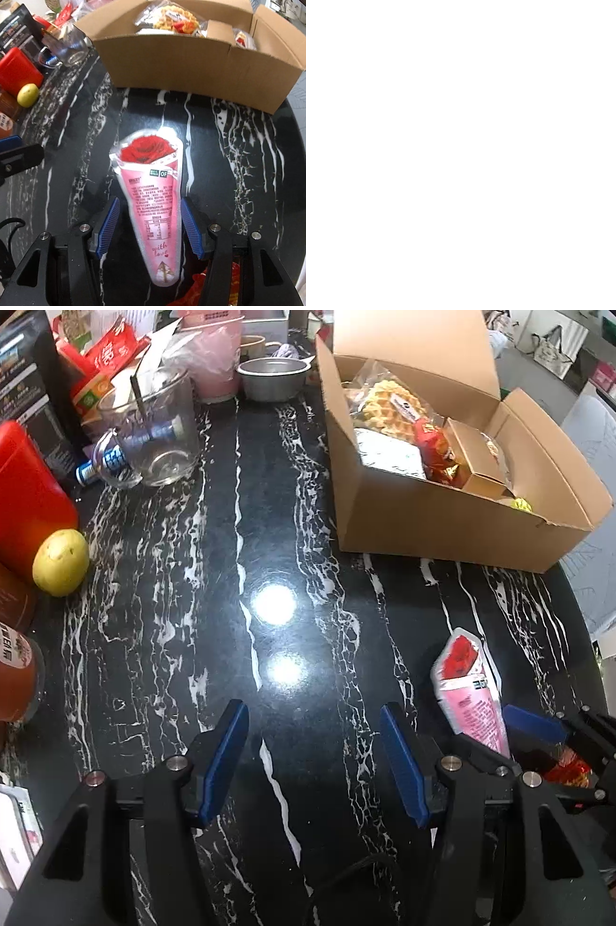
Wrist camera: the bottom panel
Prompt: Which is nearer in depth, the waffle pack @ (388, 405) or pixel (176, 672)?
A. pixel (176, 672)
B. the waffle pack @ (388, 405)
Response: A

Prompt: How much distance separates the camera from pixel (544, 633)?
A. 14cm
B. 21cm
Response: B

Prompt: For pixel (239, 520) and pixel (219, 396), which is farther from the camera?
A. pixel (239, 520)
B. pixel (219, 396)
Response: B

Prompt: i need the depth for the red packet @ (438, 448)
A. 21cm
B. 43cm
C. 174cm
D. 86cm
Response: A

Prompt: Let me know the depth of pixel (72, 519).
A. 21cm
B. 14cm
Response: A

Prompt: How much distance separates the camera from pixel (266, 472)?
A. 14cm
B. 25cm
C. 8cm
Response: B

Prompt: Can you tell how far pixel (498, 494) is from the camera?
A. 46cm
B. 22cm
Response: B

